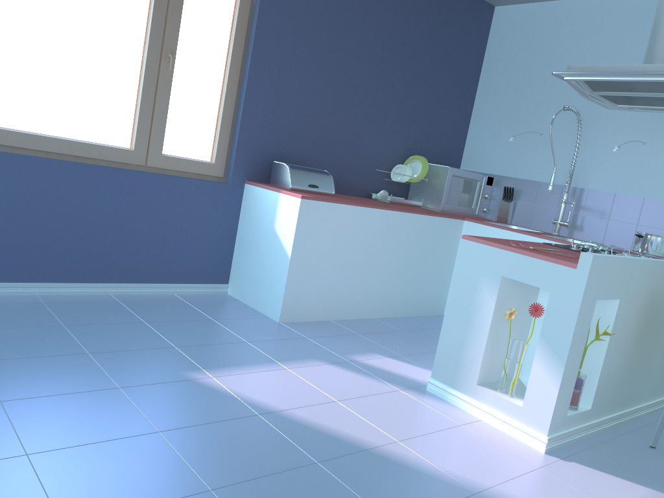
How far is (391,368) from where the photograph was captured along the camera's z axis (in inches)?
115

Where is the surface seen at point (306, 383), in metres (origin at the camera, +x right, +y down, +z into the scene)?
(-0.11, 0.59, 2.51)

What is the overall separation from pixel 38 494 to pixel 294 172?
2424 mm

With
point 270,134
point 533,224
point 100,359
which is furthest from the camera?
point 533,224

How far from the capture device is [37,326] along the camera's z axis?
2578mm

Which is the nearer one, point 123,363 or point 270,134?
point 123,363

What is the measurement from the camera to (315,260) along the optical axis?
3.41m

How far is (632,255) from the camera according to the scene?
9.47 feet

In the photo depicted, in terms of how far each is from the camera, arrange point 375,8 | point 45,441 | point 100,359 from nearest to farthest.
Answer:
point 45,441 → point 100,359 → point 375,8

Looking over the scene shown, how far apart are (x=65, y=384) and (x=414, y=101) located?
333cm

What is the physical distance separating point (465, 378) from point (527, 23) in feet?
10.8

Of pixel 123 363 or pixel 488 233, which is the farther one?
pixel 488 233

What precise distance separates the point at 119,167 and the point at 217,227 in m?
0.70

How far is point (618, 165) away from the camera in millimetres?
4021

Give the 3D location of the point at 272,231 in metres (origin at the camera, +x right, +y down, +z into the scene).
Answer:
(-0.36, -0.11, 3.43)

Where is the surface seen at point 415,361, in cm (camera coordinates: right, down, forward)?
(45, 61, 310)

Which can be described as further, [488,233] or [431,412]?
[488,233]

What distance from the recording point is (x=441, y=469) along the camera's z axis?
197cm

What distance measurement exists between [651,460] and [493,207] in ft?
8.72

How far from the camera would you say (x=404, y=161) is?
457 centimetres

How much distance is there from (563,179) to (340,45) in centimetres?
193

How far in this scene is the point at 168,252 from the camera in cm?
345

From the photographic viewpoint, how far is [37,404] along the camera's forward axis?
1.89 meters
